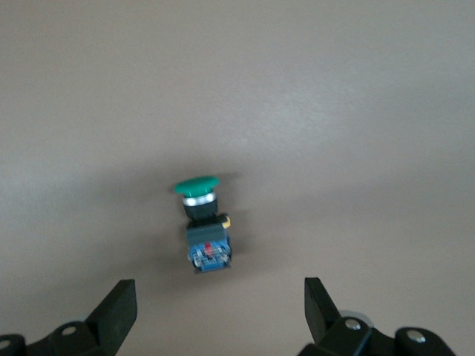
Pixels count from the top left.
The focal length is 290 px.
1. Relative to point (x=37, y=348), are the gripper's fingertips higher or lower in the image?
higher
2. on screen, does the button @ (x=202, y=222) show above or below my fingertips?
above
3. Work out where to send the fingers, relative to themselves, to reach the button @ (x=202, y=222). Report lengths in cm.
left 2.0 cm, up 1.3 cm, forward 8.7 cm
